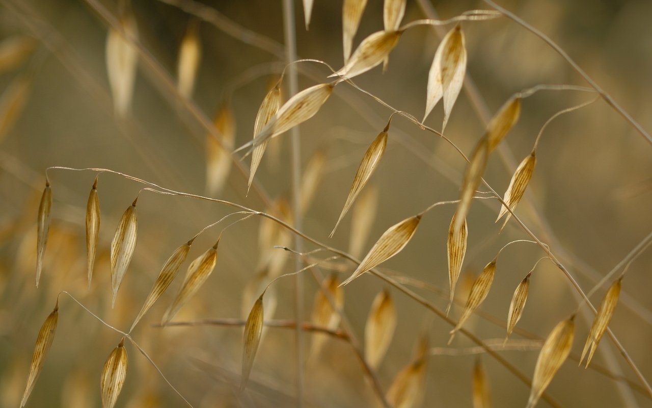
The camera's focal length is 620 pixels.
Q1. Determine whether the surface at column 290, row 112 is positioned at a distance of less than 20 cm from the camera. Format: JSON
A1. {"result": true}

